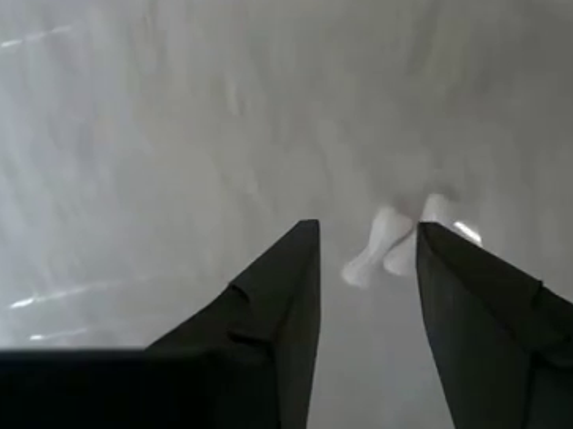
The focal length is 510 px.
| forward fingertip travel left to the white bone at 378,246 (m) | 0.026 |
| vertical error from the gripper axis to the white bone at 378,246, wrist view (m; use signs: + is up) | -0.016 |
| the white bone at 378,246 side-to-side offset from the jaws (m; use signs: + is right) | +0.005 |
